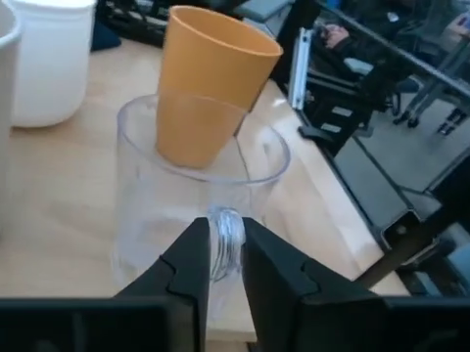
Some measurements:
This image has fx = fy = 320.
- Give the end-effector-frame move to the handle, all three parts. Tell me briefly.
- Estimate: 0.1 centimeters left, 0.9 centimeters up and 0.3 centimeters back.
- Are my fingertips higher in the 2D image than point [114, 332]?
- Yes.
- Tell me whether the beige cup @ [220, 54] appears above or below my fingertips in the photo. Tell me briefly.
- The beige cup @ [220, 54] appears above the fingertips in the photo.
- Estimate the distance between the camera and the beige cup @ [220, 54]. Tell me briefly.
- Around 17.8 centimeters.
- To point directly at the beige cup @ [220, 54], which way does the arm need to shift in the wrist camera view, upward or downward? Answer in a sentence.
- It's up.
